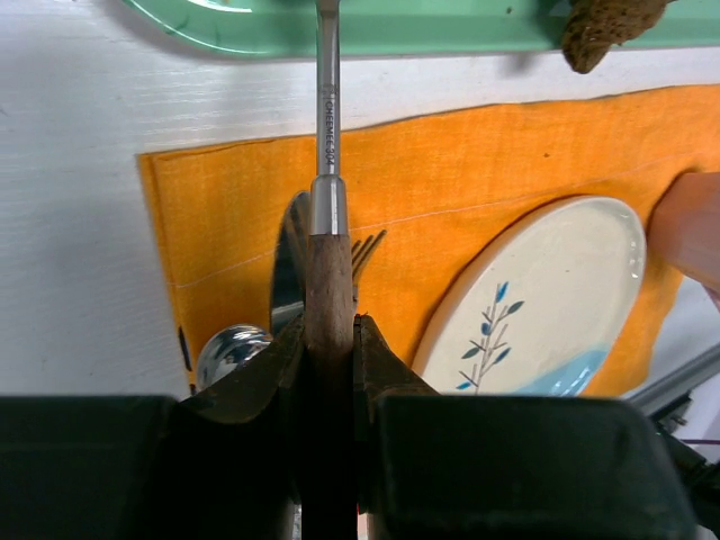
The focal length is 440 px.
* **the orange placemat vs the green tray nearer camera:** The green tray
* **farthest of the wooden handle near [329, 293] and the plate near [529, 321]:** The plate
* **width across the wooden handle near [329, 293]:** 0.4 inches
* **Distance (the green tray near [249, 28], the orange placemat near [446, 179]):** 4.1 inches
